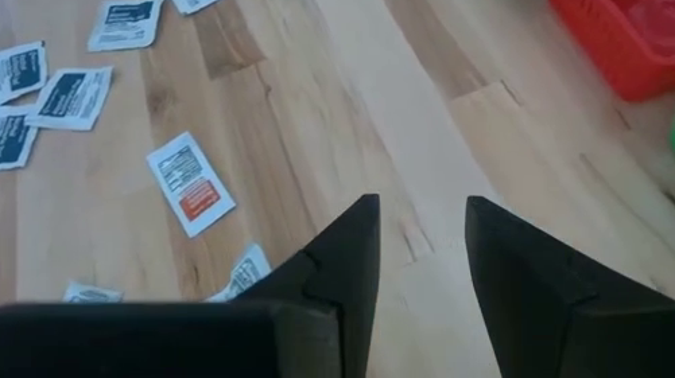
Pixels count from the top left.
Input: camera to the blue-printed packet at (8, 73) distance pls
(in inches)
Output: Approximately 12.4 inches.
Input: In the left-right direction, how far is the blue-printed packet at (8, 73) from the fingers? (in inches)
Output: It comes to 11.1 inches left.
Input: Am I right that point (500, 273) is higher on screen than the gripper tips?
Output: No.
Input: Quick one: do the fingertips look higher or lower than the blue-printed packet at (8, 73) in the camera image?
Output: In the camera image, the fingertips appear lower than the blue-printed packet at (8, 73).
